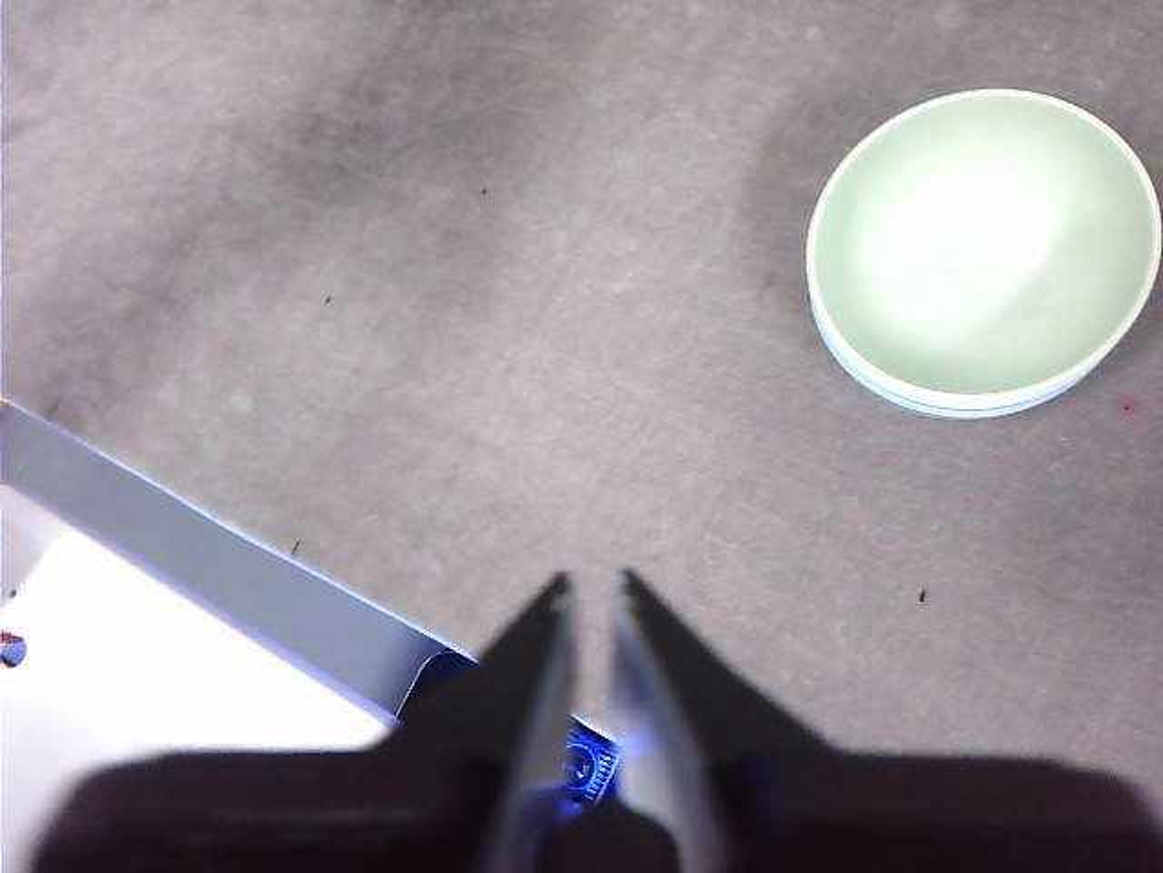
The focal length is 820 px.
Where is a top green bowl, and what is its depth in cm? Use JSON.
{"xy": [982, 246], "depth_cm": 40.2}
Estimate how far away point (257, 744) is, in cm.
47.3
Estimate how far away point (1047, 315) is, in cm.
37.6
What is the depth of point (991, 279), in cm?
39.9
